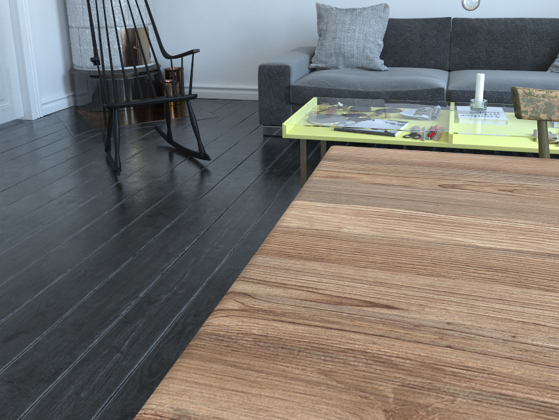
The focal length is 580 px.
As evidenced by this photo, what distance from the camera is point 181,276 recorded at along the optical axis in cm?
208

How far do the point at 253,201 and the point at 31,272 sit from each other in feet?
3.39

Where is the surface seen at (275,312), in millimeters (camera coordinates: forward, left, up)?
(541, 4, -92)

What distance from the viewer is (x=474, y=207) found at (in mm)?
758

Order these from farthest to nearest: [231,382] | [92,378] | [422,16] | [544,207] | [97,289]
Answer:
[422,16], [97,289], [92,378], [544,207], [231,382]

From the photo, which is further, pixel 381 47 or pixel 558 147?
pixel 381 47

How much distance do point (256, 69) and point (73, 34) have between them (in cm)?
154

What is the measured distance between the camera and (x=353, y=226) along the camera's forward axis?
2.33ft

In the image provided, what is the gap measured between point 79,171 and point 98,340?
1.69m

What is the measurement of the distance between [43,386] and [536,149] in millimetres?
1874

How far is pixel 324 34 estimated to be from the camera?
3966 millimetres

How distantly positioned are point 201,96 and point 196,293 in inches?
134

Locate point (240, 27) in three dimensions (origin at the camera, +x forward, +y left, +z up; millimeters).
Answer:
(4772, 331, 1546)

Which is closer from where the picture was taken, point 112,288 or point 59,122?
point 112,288

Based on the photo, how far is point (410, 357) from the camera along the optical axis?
0.48 meters

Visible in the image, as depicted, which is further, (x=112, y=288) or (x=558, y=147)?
(x=558, y=147)

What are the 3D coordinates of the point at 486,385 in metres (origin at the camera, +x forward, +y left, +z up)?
(0.45, -0.15, -0.13)

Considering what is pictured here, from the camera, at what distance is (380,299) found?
22.1 inches

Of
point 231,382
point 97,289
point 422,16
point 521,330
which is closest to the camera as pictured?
point 231,382

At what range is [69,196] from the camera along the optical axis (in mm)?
2847

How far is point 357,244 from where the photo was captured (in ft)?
2.19

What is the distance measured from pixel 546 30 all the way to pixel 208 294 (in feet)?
10.1

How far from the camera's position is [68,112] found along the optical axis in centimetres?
467
